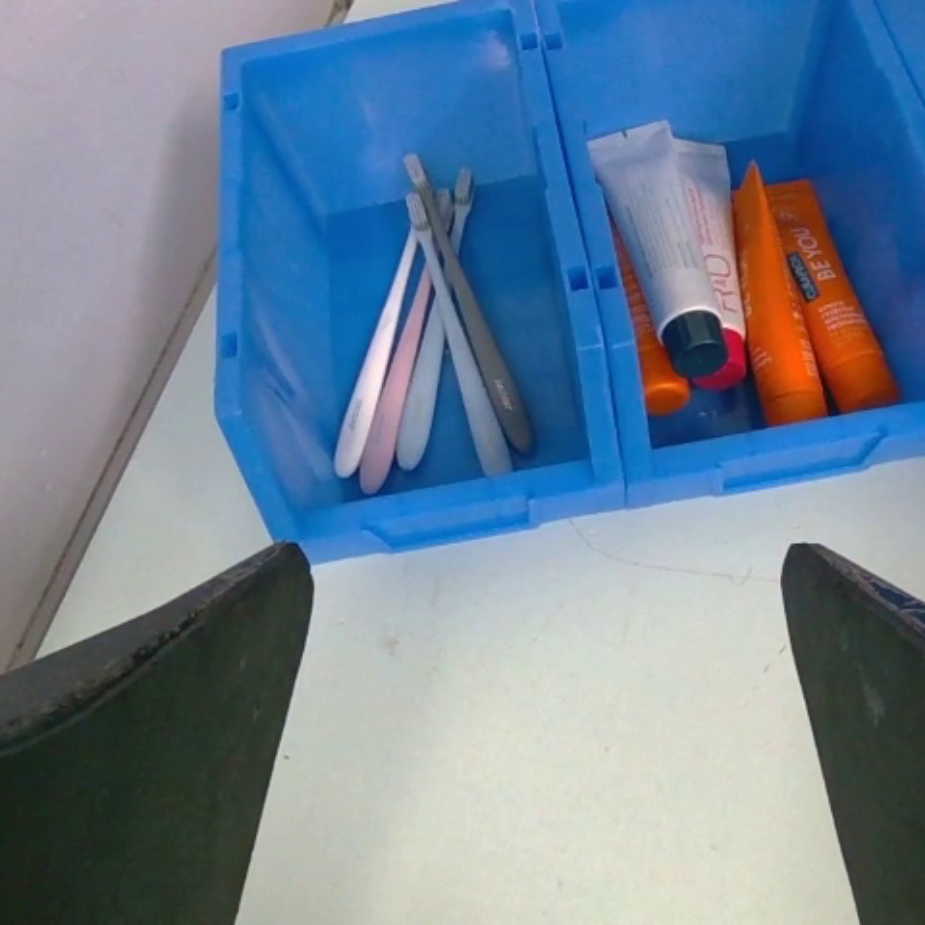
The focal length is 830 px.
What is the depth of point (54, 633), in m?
0.41
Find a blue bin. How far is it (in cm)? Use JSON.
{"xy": [372, 91], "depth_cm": 43.0}
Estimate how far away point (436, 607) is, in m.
0.40
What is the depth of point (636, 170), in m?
0.45
